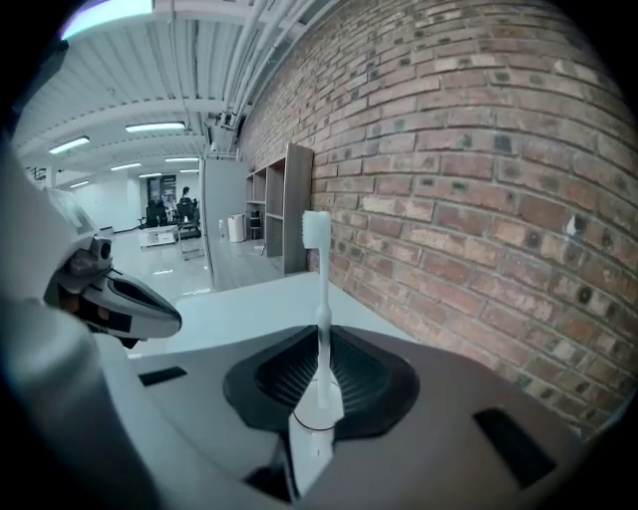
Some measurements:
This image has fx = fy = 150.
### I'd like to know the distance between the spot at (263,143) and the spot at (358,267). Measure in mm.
1464

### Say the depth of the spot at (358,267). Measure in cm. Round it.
52

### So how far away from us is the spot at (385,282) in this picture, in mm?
435

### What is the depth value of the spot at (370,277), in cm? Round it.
48

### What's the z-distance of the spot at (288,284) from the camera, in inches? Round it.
24

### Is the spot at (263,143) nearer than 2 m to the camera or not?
Yes.

